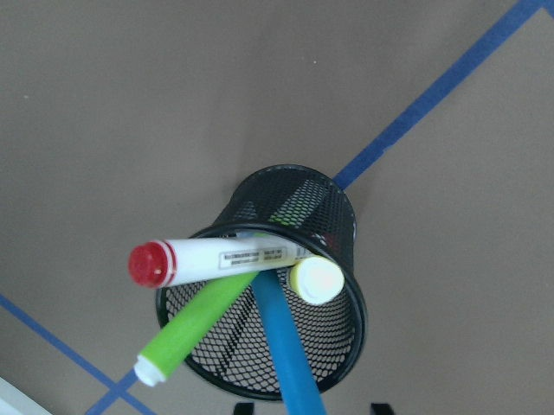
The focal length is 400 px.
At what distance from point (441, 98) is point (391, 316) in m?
0.139

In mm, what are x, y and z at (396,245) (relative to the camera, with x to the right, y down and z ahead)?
(73, 25, 244)

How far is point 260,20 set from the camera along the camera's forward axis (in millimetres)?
212

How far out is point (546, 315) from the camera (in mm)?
243

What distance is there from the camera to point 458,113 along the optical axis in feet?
0.693

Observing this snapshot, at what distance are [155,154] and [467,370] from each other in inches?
9.82

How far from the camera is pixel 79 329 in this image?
31.8 cm

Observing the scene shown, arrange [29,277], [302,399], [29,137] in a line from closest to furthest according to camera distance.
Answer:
[302,399] < [29,137] < [29,277]

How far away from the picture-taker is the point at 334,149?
229 mm

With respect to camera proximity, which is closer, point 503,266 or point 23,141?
point 503,266

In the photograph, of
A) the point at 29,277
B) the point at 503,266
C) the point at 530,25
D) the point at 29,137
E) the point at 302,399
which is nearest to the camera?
the point at 302,399

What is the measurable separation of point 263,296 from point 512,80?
0.539ft

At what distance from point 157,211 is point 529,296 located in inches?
9.41

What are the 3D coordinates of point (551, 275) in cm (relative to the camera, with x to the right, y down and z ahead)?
(16.1, 4.1, 23.4)

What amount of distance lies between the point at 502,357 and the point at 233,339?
0.181m

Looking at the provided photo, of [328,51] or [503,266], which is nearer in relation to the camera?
[328,51]

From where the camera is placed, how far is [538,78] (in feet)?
0.653

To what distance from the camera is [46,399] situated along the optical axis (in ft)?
1.169

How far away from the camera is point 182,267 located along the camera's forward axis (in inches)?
5.07

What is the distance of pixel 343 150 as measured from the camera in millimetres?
229

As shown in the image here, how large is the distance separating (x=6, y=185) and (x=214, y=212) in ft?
0.500

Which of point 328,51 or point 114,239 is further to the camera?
point 114,239

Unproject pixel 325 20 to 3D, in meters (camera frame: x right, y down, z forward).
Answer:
(0.025, -0.096, 0.206)
